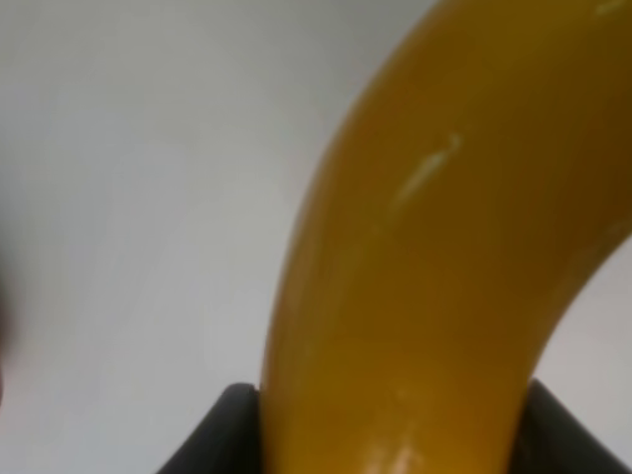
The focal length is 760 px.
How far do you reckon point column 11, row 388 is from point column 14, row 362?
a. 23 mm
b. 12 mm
b
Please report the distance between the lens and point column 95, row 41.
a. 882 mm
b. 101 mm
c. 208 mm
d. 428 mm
c
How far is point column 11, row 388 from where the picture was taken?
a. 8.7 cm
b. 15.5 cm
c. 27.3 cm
c
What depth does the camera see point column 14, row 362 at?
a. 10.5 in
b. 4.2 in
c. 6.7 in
a
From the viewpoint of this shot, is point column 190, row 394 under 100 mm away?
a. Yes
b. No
b
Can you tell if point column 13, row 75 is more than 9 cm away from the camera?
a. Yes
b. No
a
